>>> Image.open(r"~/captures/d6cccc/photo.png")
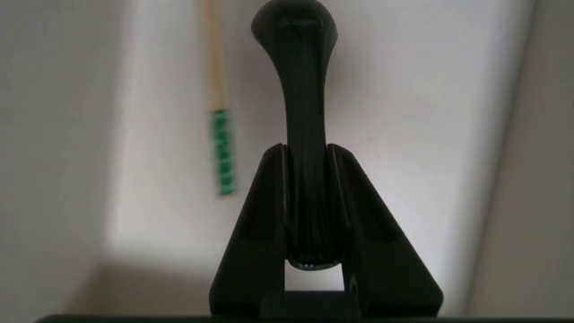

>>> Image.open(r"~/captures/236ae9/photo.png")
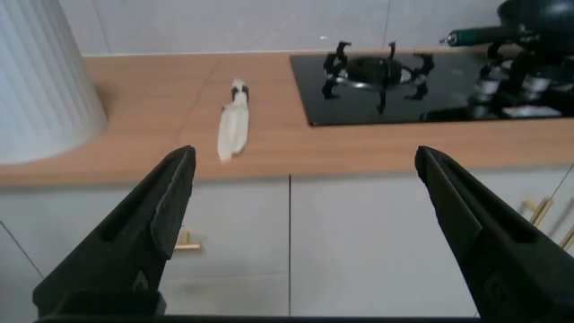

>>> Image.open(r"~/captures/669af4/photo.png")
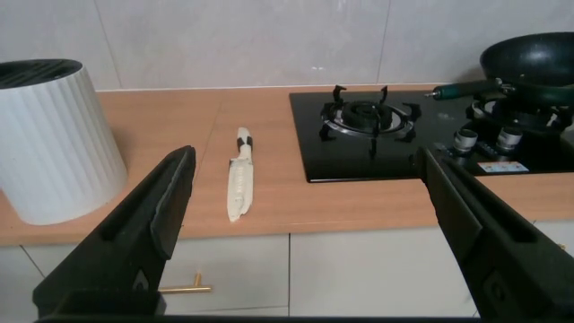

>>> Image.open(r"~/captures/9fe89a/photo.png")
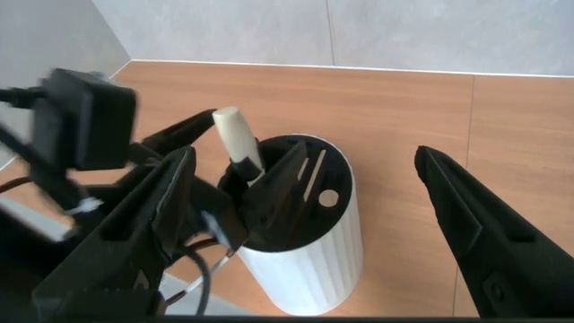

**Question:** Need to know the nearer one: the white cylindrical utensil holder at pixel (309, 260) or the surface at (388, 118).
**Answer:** white cylindrical utensil holder at pixel (309, 260)

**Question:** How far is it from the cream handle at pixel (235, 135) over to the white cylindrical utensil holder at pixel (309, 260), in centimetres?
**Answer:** 13.9

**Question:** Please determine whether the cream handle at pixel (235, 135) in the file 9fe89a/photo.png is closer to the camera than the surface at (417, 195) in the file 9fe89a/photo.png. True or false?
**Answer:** True

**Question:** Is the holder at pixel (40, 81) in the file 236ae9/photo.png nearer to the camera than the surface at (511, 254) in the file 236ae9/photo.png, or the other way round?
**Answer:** surface at (511, 254) in the file 236ae9/photo.png

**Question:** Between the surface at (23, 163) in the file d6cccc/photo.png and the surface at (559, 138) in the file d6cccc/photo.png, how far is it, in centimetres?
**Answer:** 35.7

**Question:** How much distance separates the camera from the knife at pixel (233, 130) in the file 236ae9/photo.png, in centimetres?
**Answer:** 36.4

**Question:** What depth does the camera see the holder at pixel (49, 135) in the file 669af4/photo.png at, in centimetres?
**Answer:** 36.5

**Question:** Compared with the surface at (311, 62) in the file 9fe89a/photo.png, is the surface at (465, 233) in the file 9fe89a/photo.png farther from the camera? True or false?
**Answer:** False

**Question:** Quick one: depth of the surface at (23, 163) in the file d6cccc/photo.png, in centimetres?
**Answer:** 18.6

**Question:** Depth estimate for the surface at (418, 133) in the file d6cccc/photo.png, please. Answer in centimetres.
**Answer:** 24.7

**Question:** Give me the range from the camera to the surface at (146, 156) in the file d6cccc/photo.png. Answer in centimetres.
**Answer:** 27.2

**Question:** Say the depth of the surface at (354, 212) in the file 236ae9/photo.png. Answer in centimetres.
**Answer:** 46.6

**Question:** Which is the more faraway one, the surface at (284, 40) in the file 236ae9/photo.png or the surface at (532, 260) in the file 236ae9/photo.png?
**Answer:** surface at (284, 40) in the file 236ae9/photo.png

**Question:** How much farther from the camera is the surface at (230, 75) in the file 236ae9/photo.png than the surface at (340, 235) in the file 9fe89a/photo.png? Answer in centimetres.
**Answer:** 26.7

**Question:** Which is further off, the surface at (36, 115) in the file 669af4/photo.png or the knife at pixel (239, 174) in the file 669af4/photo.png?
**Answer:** knife at pixel (239, 174) in the file 669af4/photo.png

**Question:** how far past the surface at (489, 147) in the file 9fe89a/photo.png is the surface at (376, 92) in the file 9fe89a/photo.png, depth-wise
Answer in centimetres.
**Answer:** 16.1

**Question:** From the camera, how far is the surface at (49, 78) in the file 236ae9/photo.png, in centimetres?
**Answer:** 35.2

